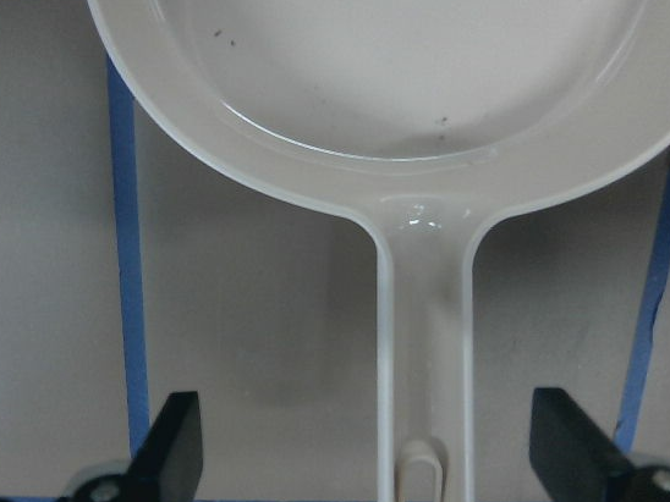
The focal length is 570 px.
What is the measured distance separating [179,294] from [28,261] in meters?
0.067

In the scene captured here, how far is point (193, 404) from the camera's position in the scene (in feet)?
0.443

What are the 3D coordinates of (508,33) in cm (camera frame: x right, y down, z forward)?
(6.9, -8.6, 22.9)

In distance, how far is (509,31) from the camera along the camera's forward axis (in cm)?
22.9

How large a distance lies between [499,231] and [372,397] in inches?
3.83

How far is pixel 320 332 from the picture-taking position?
262mm

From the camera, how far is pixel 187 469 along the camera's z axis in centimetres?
12.7

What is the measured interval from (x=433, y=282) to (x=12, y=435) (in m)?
0.213

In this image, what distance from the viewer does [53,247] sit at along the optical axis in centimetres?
24.7

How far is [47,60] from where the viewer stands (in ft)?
0.749

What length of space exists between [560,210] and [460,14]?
9.4 cm

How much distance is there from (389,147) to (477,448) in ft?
0.505

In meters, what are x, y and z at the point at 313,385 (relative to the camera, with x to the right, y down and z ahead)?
(-0.010, 0.063, 0.268)

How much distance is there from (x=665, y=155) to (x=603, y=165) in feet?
0.243

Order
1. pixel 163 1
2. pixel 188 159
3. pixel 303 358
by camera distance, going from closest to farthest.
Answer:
pixel 163 1 < pixel 188 159 < pixel 303 358

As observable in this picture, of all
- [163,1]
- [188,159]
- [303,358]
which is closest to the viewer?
[163,1]

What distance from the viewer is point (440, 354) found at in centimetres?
21.0

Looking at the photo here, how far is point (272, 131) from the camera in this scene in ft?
0.763

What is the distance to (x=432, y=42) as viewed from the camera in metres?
0.229

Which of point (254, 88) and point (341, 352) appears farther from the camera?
point (341, 352)

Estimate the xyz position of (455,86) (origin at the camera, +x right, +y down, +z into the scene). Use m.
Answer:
(0.049, -0.067, 0.233)

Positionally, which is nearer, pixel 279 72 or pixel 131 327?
pixel 279 72
